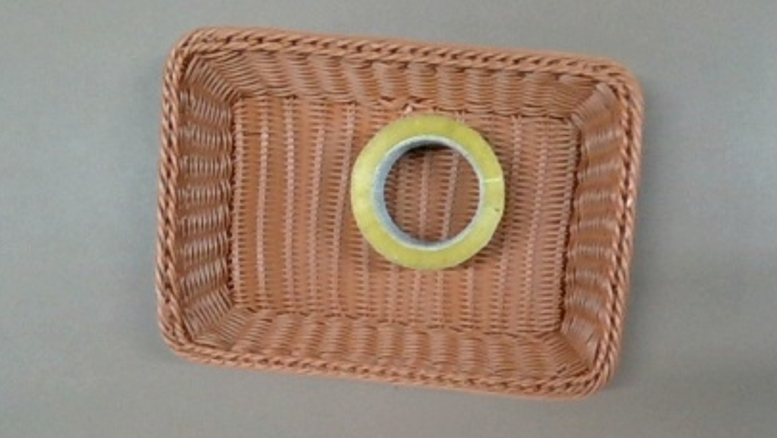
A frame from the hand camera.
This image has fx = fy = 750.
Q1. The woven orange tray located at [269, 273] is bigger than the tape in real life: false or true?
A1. true

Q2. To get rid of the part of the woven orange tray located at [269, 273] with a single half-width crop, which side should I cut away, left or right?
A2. left

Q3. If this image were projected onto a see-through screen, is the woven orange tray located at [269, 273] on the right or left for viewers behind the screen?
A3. right

